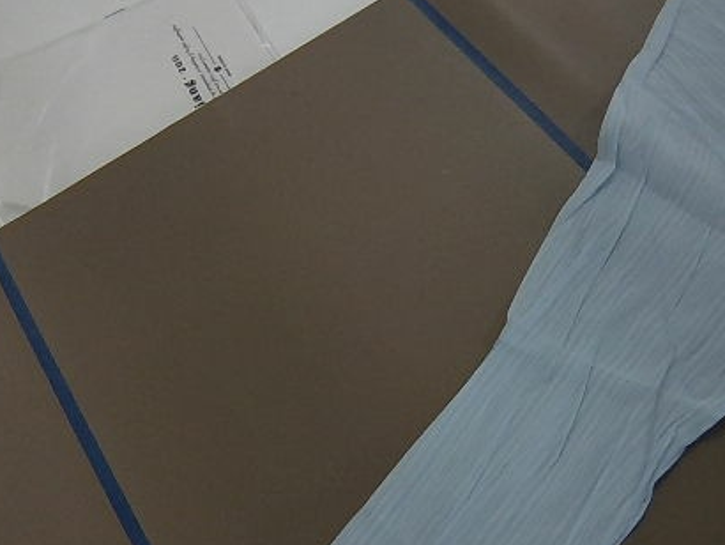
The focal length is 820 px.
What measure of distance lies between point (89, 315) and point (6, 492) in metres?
0.132

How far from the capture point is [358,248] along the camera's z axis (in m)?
0.594

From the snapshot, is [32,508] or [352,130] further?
[352,130]

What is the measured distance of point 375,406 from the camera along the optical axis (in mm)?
537

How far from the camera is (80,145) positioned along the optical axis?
80.6cm

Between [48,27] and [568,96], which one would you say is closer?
[568,96]

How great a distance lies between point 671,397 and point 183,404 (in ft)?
1.045

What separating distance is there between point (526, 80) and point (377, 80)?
117 mm

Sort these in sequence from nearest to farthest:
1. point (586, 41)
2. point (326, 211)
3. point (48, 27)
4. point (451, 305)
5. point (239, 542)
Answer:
point (239, 542), point (451, 305), point (326, 211), point (586, 41), point (48, 27)

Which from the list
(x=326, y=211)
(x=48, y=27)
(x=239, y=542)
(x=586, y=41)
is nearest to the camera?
(x=239, y=542)

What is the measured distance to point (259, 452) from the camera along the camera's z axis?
0.533 metres

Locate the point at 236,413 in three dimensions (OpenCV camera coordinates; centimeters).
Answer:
(-8.4, 9.4, 54.8)

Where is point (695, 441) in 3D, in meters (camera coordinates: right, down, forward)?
(0.205, 0.104, 0.500)

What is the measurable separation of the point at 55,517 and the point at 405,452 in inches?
9.10

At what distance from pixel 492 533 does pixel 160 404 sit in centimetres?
23.6

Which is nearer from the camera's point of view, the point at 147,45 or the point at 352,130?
the point at 352,130

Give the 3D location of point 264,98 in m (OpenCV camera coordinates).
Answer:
(-0.079, -0.140, 0.670)

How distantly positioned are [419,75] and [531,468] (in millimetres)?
324

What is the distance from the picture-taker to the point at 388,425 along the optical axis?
20.86 inches

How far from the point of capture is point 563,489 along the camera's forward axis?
495 mm

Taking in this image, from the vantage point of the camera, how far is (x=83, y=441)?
1.815 ft

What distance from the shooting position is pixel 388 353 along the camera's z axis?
0.553 metres

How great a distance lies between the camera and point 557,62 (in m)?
0.647
